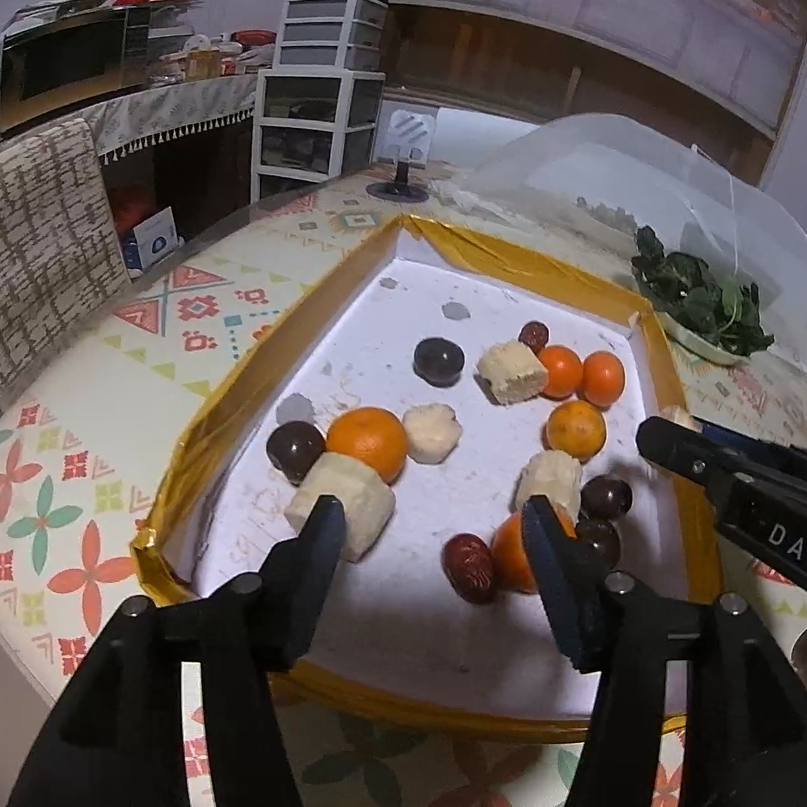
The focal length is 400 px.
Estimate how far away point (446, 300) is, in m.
0.300
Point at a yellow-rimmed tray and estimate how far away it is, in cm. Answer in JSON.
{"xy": [432, 687], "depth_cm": 12.3}
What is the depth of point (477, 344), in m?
0.270
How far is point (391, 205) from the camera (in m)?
0.435
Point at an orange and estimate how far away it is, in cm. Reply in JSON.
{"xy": [370, 435], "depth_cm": 16.2}
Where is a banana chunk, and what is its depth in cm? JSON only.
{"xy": [512, 370], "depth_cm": 21.7}
